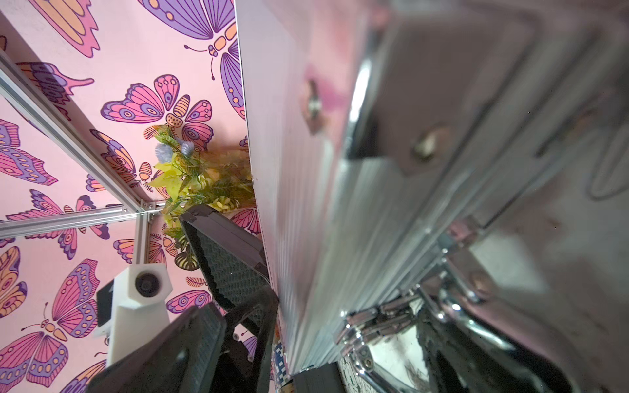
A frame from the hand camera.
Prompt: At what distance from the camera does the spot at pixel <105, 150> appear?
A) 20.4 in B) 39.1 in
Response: A) 20.4 in

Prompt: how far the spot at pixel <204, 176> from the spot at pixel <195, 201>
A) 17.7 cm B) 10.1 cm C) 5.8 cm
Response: C) 5.8 cm

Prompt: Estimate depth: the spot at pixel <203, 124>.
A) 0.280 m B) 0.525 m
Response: B) 0.525 m

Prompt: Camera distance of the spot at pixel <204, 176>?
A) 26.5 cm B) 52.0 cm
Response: B) 52.0 cm

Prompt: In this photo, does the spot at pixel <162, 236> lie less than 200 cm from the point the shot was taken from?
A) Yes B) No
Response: A) Yes

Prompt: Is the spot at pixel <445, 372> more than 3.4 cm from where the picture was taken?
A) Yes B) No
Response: A) Yes

